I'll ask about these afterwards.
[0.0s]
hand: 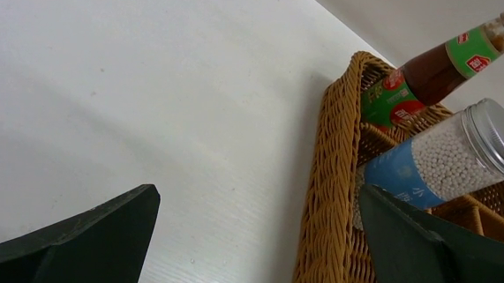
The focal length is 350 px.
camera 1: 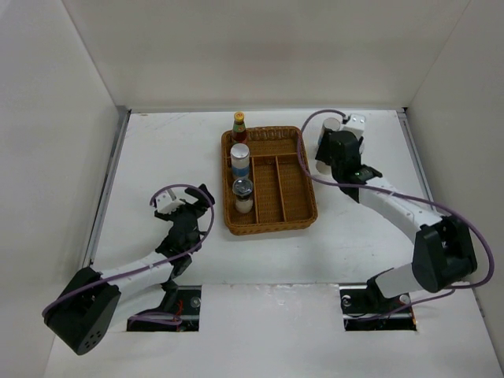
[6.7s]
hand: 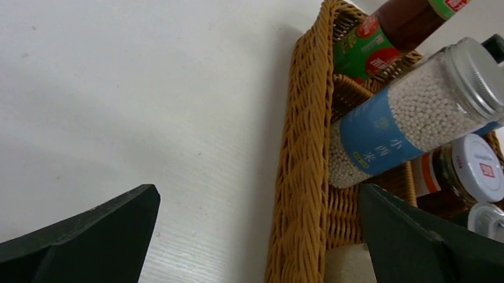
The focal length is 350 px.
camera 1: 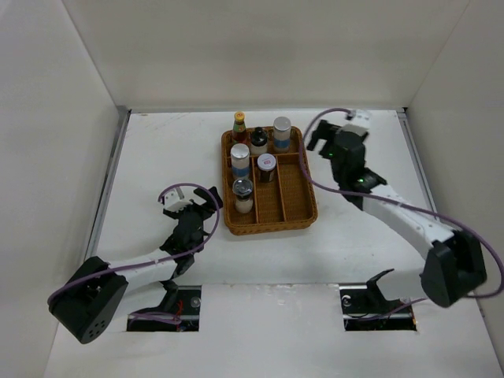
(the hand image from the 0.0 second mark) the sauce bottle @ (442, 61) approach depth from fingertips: 18.7 cm
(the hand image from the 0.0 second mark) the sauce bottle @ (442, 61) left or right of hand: right
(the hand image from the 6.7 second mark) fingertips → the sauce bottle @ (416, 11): 24.3 cm
